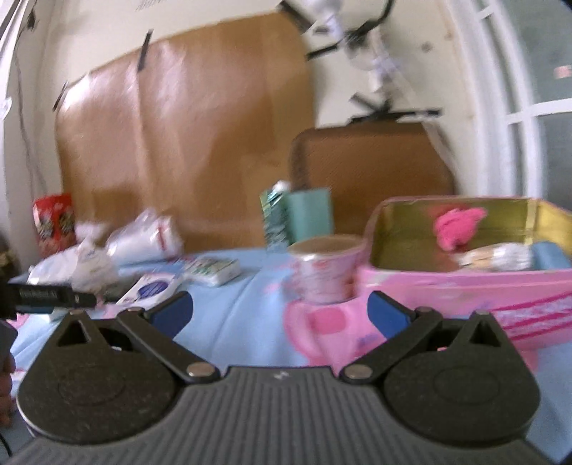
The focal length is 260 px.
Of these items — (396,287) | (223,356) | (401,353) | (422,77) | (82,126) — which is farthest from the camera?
(82,126)

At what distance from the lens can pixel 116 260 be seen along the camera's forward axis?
46.4 centimetres

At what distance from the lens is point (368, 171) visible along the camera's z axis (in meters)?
0.497

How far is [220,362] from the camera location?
0.603ft

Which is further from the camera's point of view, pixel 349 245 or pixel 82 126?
pixel 82 126

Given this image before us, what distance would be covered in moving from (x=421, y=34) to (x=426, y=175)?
0.357 metres

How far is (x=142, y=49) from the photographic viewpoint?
492 mm

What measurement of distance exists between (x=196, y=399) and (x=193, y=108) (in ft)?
1.908

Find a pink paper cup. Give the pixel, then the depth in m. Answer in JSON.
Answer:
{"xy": [324, 270], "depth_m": 0.249}

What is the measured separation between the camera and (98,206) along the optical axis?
60.0cm

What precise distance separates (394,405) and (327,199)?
0.440 m

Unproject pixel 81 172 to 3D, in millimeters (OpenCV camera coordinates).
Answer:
(-554, -155, 582)

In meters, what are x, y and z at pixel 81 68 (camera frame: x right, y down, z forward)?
(-0.583, -0.472, 0.511)

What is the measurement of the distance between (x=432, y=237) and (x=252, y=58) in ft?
1.611

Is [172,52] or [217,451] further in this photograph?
[172,52]

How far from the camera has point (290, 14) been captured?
45.7 cm

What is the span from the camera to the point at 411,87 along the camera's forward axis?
1.557 feet

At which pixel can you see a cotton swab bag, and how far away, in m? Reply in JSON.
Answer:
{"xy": [497, 256], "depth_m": 0.204}

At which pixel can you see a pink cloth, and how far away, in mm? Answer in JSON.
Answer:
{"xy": [456, 229], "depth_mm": 322}

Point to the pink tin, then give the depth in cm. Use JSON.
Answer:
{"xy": [465, 283], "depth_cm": 13.0}

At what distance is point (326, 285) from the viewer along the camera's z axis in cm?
25.1
